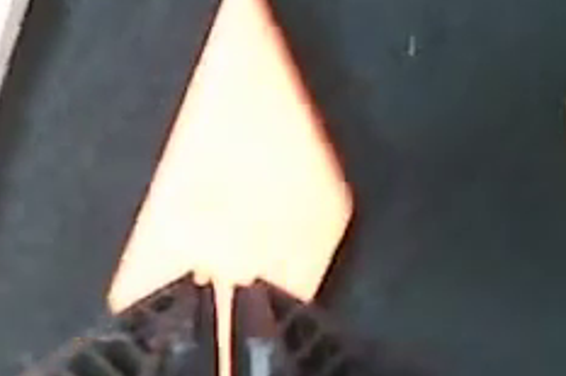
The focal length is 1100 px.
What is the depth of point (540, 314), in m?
0.157
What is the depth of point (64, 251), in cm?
15.4
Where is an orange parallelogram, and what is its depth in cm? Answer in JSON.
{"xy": [248, 200], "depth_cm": 15.1}
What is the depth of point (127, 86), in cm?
14.5
